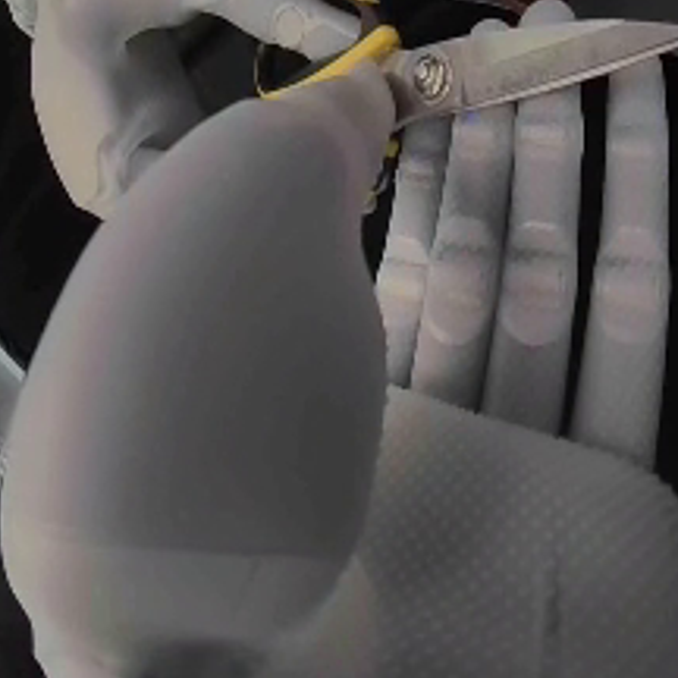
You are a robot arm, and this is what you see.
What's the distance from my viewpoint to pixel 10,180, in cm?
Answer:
Approx. 97.1 cm.
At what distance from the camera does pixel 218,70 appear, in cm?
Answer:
Approx. 96.9 cm.
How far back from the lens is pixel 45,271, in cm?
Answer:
Approx. 115.7 cm.
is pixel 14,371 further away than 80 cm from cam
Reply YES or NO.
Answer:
YES.
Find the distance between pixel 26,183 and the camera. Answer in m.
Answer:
Approx. 0.991 m.
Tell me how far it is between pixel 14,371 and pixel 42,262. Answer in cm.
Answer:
Approx. 37.8 cm.
